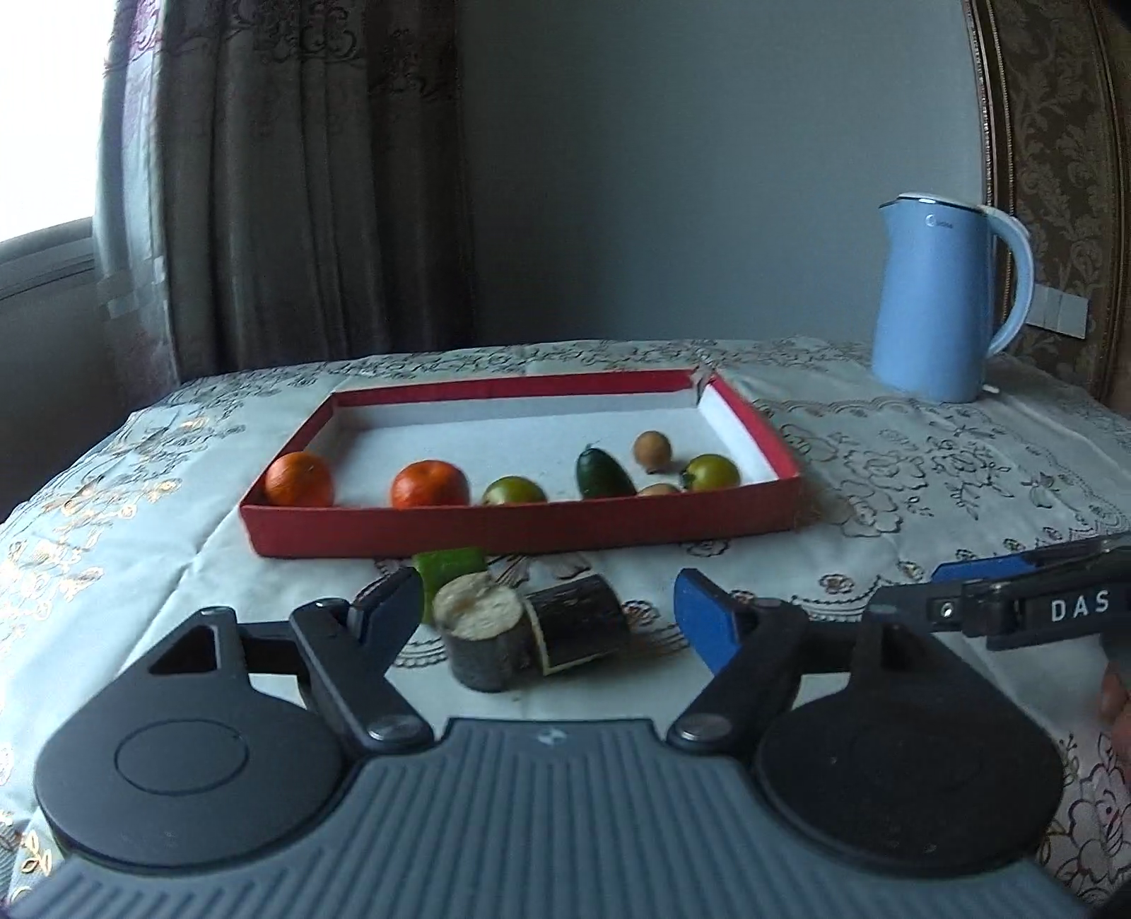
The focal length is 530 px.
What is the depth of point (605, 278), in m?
1.217
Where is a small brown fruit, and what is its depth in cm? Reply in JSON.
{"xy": [654, 448], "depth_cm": 33.7}
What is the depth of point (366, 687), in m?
0.072
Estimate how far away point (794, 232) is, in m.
1.043
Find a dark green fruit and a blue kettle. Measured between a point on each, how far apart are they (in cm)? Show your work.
Dark green fruit: pixel (602, 476), depth ≈ 28.3 cm
Blue kettle: pixel (932, 346), depth ≈ 46.3 cm
Gap in the image plane ≈ 41.4 cm
Depth gap = 46.3 - 28.3 = 18.0 cm
Distance = sqrt(gap in the image plane^2 + depth gap^2) = sqrt(41.4^2 + 18.0^2) = 45.1 cm
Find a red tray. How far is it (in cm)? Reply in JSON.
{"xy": [504, 425], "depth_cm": 41.8}
